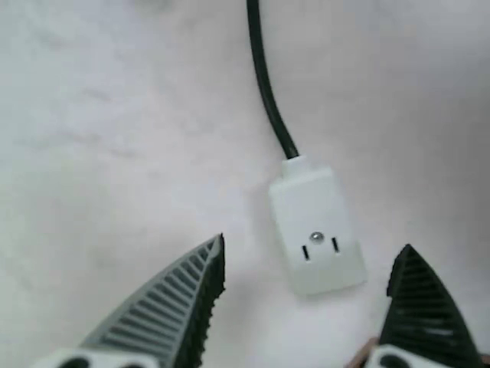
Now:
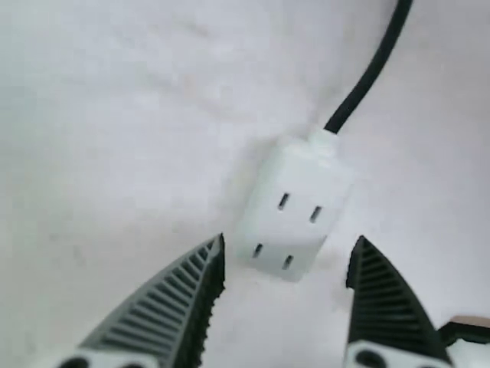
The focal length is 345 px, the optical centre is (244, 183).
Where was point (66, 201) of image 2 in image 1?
[21, 234]
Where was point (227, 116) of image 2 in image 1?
[129, 153]
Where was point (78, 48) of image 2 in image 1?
[20, 115]
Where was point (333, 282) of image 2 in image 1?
[247, 299]
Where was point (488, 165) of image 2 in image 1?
[356, 173]
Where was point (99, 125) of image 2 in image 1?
[38, 170]
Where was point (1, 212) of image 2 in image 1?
out of view
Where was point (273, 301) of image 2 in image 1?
hidden
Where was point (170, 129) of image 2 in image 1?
[89, 168]
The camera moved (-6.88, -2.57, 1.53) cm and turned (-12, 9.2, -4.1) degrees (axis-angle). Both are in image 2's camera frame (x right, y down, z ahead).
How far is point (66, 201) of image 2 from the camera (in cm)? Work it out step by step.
Match in image 1: (21, 234)
Lens distortion: small
With the camera's turn undone = (21, 234) rotated by (12, -9.2, 4.1) degrees = (-67, 143)
Parallax in x = -67 - 66 = -133 px
Pixels from centre = -67 - 244 = -311 px
Depth = (focal length · move right - pixels from centre · move ahead) / parallax = (345 · (-6.88) - (-311) · 1.53) / (-133) = (-2373.6 - (-475.83)) / (-133) = -1897.77 / (-133) = 14.3 cm
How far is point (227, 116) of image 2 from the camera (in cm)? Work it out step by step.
Match in image 1: (129, 153)
Lens distortion: small
With the camera's turn undone = (129, 153) rotated by (12, -9.2, 4.1) degrees = (62, 61)
Parallax in x = 62 - 227 = -165 px
Pixels from centre = 62 - 244 = -182 px
Depth = (focal length · move right - pixels from centre · move ahead) / parallax = (345 · (-6.88) - (-182) · 1.53) / (-165) = (-2373.6 - (-278.46)) / (-165) = -2095.14 / (-165) = 12.7 cm
